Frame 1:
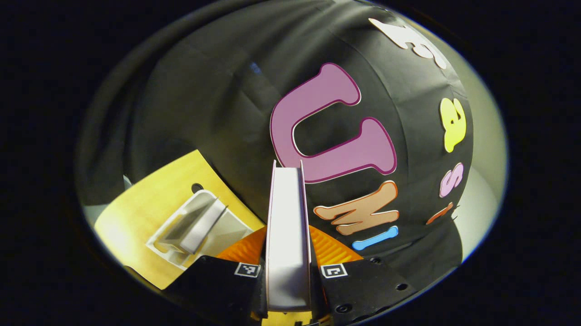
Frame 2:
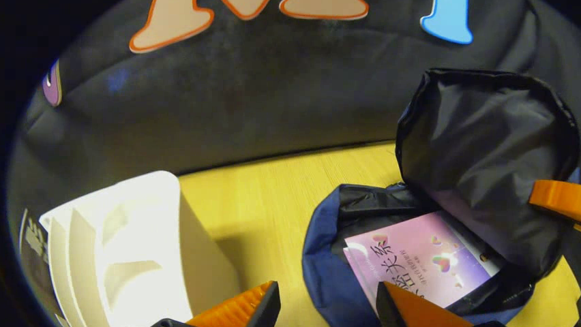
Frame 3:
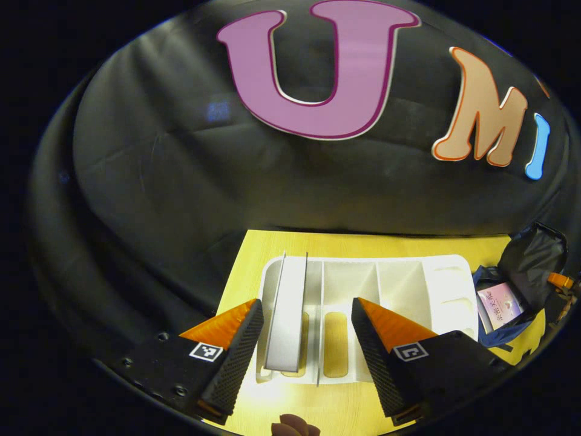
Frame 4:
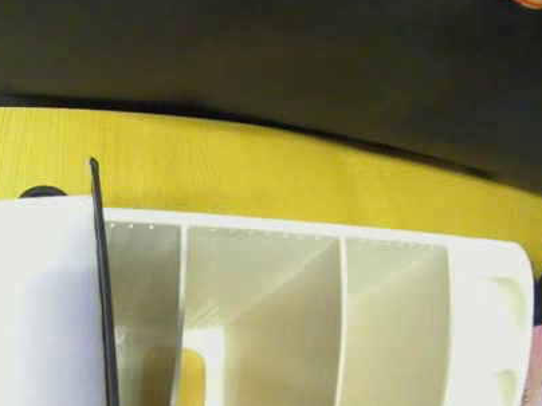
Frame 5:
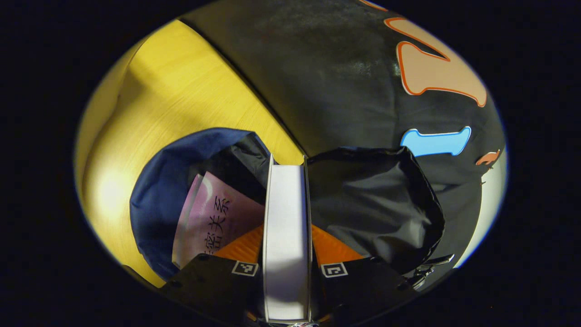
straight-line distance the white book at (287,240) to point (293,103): 12 in
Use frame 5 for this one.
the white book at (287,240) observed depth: 4 in
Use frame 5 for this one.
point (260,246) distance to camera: 4 in
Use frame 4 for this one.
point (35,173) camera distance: 14 in
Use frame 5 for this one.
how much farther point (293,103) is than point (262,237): 8 in
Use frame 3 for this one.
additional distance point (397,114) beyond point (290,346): 5 in
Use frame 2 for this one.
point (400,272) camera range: 8 in
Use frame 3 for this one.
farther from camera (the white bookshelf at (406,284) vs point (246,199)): Point (246,199)
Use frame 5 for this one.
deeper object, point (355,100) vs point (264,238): Point (355,100)
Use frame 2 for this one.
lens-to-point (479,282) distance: 6 in
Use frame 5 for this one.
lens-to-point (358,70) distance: 7 in
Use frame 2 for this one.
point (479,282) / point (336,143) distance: 16 in
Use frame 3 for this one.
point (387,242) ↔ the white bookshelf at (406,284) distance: 9 in
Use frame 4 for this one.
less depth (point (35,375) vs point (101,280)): Point (35,375)
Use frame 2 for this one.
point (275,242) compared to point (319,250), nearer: Point (319,250)
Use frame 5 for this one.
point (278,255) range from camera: 4 in
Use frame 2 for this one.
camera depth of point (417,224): 10 in
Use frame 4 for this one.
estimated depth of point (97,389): 4 in
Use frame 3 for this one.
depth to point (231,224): 20 in
